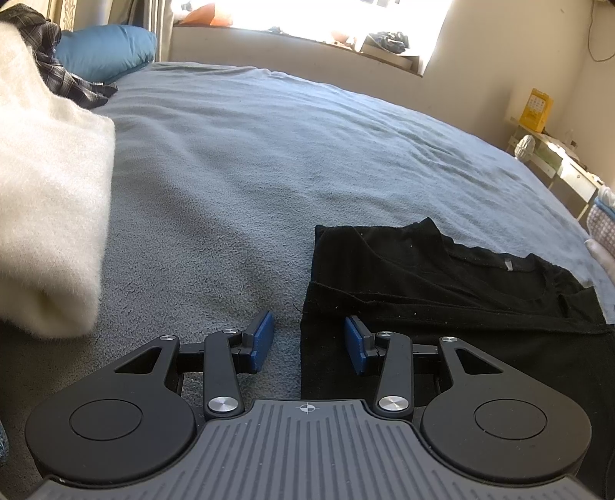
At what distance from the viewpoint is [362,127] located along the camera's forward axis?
463 mm

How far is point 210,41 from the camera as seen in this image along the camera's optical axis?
1.122 m

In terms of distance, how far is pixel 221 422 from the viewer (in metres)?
0.055

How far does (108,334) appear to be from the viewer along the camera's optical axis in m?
0.119

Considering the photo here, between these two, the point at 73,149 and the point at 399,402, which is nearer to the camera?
the point at 399,402

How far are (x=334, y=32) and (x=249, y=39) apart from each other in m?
0.607

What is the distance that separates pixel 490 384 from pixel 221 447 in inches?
2.76

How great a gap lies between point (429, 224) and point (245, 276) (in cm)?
16.6

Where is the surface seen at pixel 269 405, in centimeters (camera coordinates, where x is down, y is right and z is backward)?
(3.8, -1.0, -6.3)

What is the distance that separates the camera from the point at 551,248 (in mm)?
343

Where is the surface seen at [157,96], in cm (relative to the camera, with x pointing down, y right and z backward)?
(-26.2, -25.5, -38.5)

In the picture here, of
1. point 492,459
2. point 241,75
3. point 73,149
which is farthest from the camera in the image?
point 241,75

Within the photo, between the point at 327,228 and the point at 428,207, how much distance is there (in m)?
0.153

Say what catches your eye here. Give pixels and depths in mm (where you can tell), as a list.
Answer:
- window (334, 19)
- blanket (250, 153): 288 mm
- white fleece (46, 200)

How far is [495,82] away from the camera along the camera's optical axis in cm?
123.9

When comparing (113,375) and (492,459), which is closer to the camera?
(492,459)

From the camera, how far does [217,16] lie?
106.8 centimetres

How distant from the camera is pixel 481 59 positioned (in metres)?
1.162
